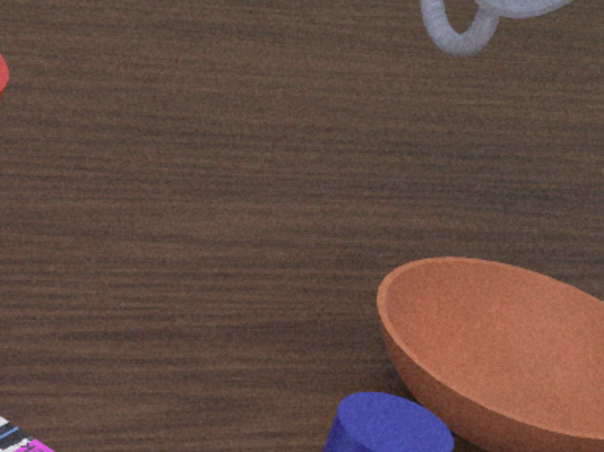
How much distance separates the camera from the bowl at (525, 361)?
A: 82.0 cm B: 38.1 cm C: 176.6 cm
A
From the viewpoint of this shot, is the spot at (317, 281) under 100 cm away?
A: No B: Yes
B
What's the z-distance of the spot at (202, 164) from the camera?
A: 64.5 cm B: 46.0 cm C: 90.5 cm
C
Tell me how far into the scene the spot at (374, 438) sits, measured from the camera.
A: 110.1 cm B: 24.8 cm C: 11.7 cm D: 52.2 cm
D
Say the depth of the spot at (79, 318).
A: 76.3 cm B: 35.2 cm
A
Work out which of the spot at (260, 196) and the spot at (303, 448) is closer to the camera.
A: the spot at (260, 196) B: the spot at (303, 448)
B
